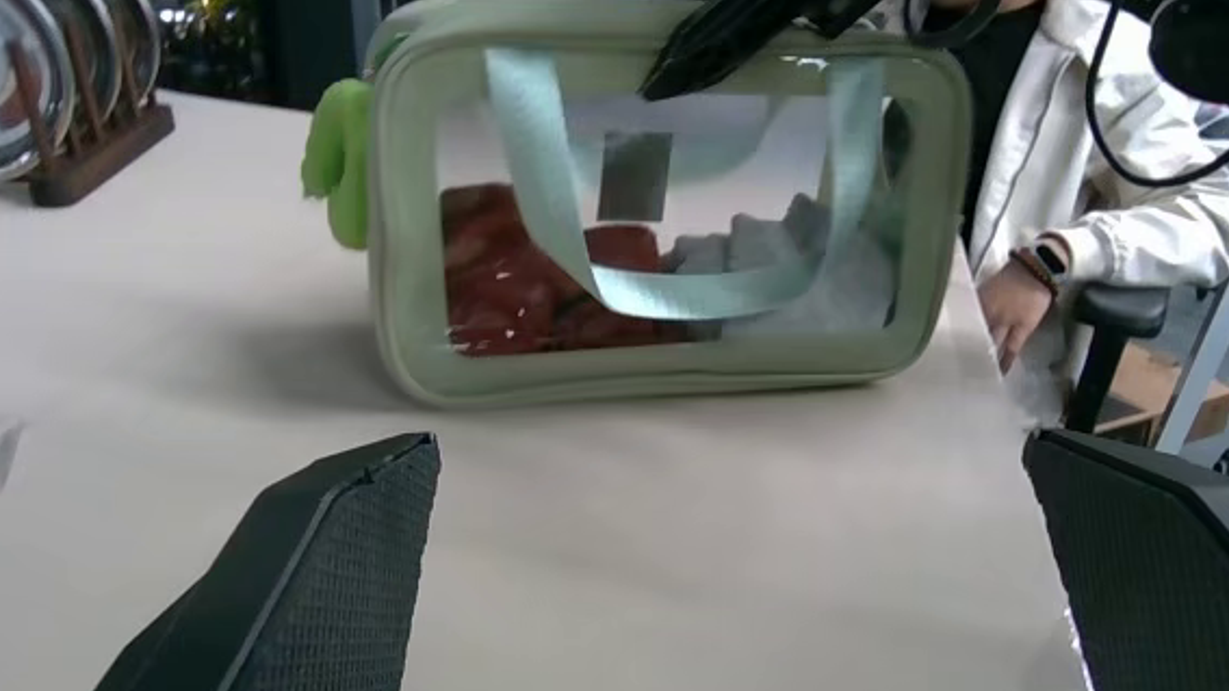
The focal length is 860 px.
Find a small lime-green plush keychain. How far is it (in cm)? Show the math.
Pixel: (343, 159)
Opposite edges: (332, 234), (337, 82)
Apparent size = √((337 - 332)² + (234 - 82)²) = 152 px
Real size ≈ 6.2 cm
Distance = focal length · real size / apparent size = 860 · 6.2 / 152 = 35.1 cm
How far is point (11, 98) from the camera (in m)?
0.524
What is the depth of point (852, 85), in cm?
33.1
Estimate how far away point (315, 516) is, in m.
0.072
